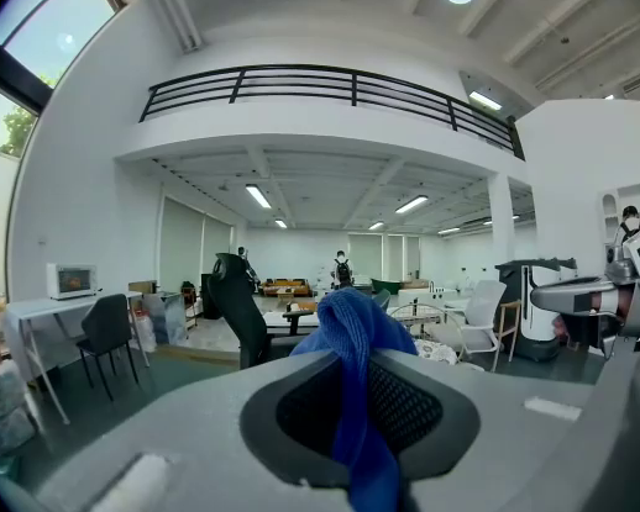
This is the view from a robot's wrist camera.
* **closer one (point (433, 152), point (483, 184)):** point (433, 152)
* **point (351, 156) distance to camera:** 2.5 meters
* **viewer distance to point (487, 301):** 1.1 meters
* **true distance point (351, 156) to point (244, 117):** 1.5 meters
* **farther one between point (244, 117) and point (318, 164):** point (318, 164)
